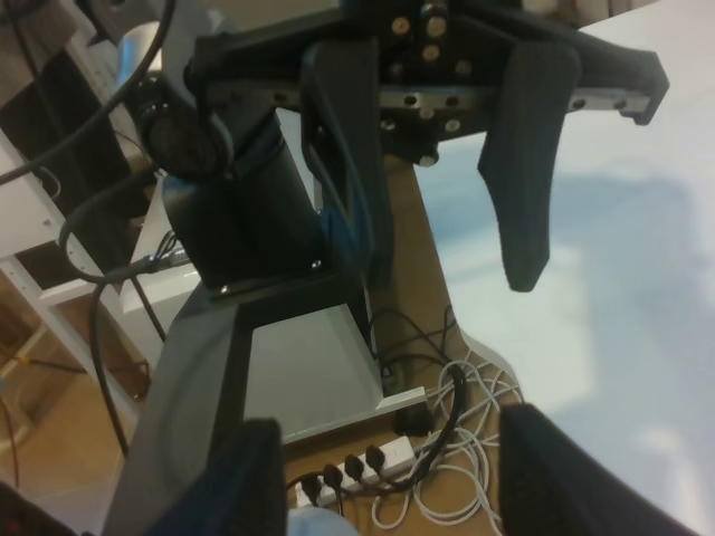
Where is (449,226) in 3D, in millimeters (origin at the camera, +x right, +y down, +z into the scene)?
(71, -35, 507)

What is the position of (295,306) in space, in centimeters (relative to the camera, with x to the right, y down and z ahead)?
(-3.9, 2.2, 43.7)

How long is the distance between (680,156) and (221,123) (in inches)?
12.76

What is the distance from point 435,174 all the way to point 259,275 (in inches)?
7.94

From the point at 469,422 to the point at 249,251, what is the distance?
34.37 inches

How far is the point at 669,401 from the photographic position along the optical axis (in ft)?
1.114

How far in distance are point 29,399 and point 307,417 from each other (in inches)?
43.62

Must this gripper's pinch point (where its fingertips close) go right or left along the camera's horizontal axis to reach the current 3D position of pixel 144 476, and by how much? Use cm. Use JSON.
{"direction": "left", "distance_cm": 11.6}

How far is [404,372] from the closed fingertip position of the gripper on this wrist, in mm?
1230

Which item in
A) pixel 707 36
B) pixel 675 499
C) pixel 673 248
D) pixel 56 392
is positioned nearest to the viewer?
pixel 675 499

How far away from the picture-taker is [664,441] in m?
0.325

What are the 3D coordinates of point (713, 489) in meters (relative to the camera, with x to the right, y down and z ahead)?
(0.158, 0.096, 0.299)

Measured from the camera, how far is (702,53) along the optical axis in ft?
1.926

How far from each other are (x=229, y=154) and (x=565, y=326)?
0.714 feet

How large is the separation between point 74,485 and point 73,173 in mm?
784

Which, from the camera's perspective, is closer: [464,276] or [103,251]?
[464,276]

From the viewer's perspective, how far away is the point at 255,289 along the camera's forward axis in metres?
0.442

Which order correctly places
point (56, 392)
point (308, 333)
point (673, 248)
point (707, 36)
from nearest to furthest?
point (673, 248) < point (707, 36) < point (308, 333) < point (56, 392)

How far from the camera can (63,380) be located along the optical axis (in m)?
1.874

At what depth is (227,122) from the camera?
37.1 cm

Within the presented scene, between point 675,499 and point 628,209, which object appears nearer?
point 675,499

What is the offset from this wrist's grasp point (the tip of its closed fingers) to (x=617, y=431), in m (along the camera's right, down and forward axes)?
(0.125, 0.048, 0.216)

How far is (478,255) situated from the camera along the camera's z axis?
0.470 m

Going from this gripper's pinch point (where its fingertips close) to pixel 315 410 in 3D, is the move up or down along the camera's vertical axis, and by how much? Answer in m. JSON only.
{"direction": "down", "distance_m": 0.193}

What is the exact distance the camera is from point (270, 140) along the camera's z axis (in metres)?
0.416

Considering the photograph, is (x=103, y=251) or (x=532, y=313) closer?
(x=532, y=313)

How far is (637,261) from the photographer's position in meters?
0.415
